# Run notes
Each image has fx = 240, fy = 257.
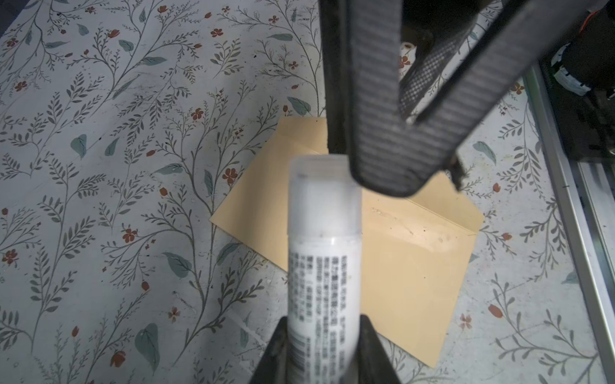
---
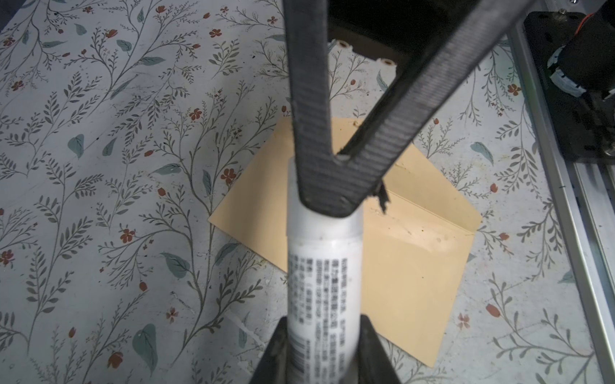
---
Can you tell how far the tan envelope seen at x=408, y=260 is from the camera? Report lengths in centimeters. 20.6
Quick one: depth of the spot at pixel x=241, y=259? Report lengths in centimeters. 22.5
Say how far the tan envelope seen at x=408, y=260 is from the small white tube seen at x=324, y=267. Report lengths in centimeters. 16.0
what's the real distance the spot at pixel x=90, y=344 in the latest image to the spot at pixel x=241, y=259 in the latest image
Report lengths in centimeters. 13.4
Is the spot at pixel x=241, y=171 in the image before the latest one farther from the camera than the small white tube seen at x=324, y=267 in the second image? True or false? true
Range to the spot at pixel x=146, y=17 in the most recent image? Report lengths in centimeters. 36.7
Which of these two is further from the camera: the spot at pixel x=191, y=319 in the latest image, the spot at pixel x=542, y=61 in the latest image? spot at pixel x=542, y=61 in the latest image
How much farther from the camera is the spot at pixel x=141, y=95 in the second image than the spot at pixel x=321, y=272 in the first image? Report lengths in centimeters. 23.8
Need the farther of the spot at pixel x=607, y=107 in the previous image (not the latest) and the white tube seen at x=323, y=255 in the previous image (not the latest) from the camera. spot at pixel x=607, y=107 in the previous image (not the latest)
